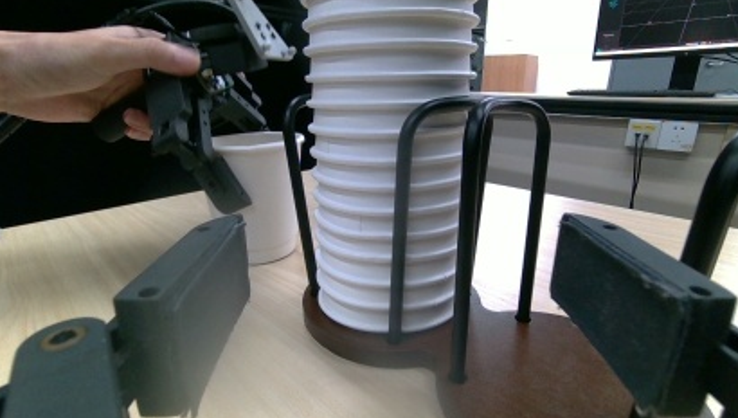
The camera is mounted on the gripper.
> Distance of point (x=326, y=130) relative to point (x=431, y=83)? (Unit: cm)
roughly 5.2 centimetres
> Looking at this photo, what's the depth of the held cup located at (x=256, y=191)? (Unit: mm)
Looks like 289 millimetres.
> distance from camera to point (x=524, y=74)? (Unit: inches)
The camera is 153.7 inches from point (x=524, y=74).
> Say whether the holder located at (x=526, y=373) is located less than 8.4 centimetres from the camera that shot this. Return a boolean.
false
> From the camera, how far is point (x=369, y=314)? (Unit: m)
Approximately 0.200 metres.
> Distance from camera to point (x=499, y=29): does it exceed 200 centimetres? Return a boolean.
true
